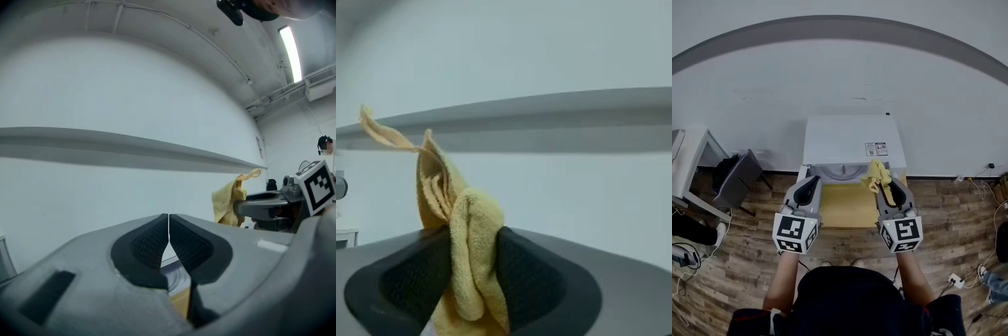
Query: If you measured straight from the yellow cloth at (462, 243) to pixel (402, 43) with a ruler, what would you get? Tell me briefly.
Result: The vector from the yellow cloth at (462, 243) to pixel (402, 43) has a length of 127.2 cm.
Query: Compute the depth of pixel (464, 65) in camera coordinates. Tell me briefly.
Result: Pixel (464, 65) appears at a camera distance of 64.3 cm.
Query: Tell me how far into the scene pixel (398, 28) sits, measured from the camera. Tell me briefly.
Result: In this image, the depth of pixel (398, 28) is roughly 91.6 cm.
